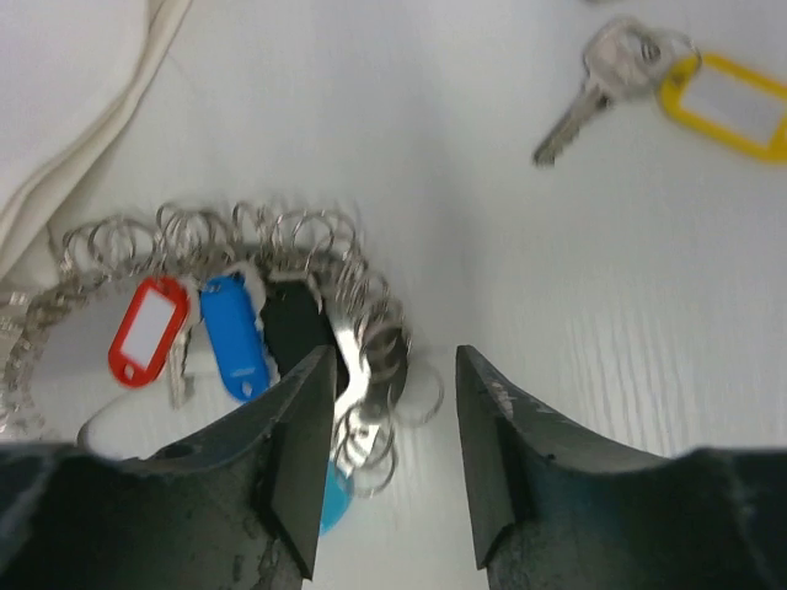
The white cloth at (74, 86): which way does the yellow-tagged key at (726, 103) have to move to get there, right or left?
left
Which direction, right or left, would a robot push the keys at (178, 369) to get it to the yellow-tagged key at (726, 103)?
right
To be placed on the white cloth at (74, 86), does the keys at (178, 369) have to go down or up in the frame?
up
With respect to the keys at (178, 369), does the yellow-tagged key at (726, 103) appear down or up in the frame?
up
